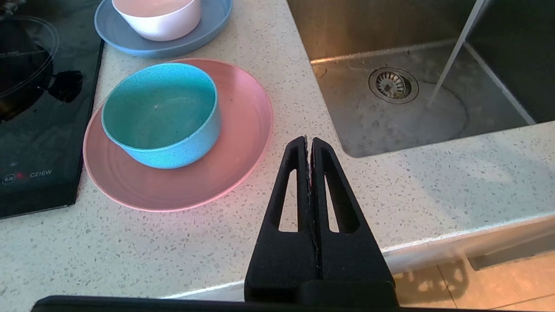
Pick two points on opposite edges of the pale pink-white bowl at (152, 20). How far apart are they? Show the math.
Real size ≈ 9.7 cm
Edges: (125, 20), (199, 20)
Size in pixels = 199 − 125 = 74 px
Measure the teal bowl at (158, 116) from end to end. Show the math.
Real size ≈ 11.5 cm
Edges: (102, 125), (218, 108)
Size in pixels = √((218 − 102)² + (125 − 108)²) = 117 px
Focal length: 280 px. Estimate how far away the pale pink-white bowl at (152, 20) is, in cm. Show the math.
Depth = focal length × real size / size in pixels = 280 × 9.7 / 74 = 36.7 cm
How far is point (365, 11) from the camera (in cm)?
62.0
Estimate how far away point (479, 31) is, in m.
0.701
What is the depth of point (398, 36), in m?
0.690
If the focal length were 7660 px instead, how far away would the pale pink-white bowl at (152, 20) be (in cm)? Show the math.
Depth = focal length × real size / size in pixels = 7660 × 9.7 / 74 = 1004.1 cm
